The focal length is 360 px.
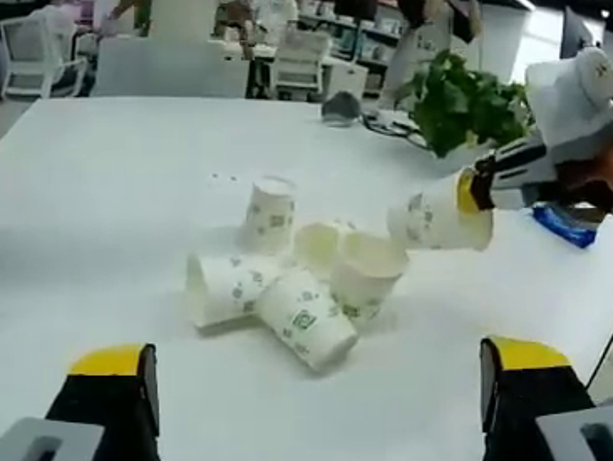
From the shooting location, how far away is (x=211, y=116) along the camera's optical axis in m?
0.924

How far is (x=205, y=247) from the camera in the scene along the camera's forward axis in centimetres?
45.5

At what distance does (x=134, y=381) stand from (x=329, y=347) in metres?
0.238

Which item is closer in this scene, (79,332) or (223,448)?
(223,448)

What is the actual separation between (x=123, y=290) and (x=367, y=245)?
27.4 cm

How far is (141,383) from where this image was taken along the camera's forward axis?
0.284 feet

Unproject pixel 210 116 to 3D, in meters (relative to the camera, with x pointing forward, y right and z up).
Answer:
(0.919, -0.270, 0.310)

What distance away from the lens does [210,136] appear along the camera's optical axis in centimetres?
79.0

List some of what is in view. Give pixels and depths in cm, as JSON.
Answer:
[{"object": "bench", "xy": [74, 198], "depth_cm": 47.2}]

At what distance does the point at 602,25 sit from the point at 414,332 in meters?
6.182

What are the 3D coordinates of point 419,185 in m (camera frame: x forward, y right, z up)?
(0.779, 0.260, 0.100)

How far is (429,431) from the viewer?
27.7cm

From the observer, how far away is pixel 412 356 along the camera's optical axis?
14.10 inches

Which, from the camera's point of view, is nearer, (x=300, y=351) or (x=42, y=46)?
(x=300, y=351)

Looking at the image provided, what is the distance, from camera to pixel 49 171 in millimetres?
513

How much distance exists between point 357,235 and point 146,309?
0.239m

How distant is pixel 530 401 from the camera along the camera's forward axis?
69 mm

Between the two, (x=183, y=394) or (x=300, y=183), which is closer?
(x=183, y=394)
